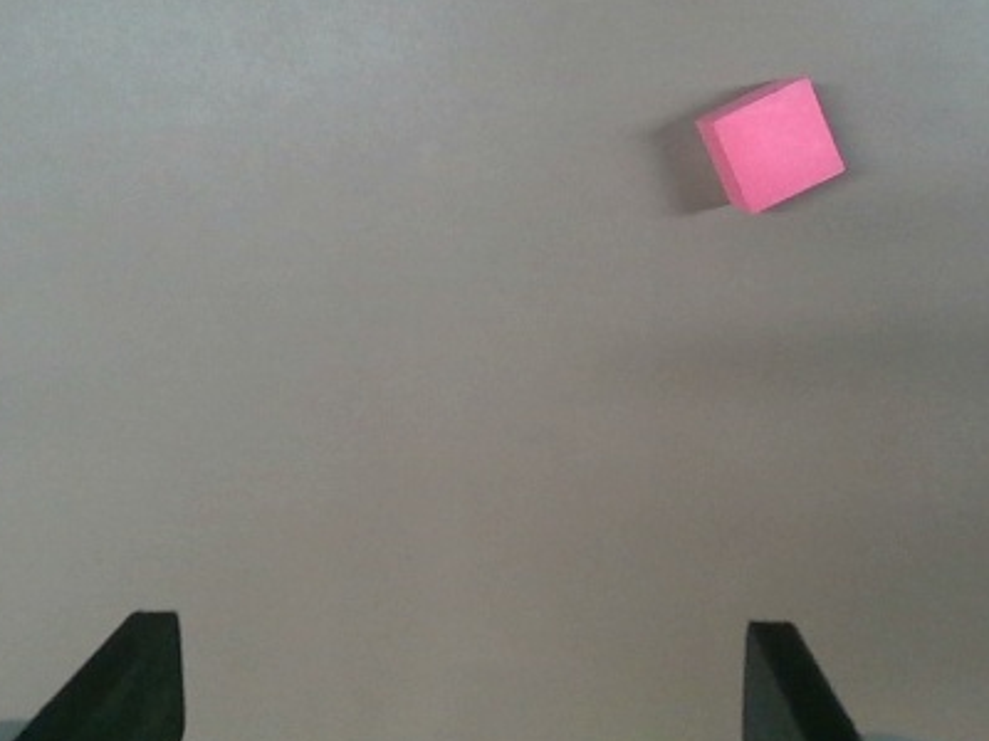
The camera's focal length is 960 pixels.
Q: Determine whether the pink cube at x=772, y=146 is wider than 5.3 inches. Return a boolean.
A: false
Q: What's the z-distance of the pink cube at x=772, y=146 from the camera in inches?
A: 22 inches
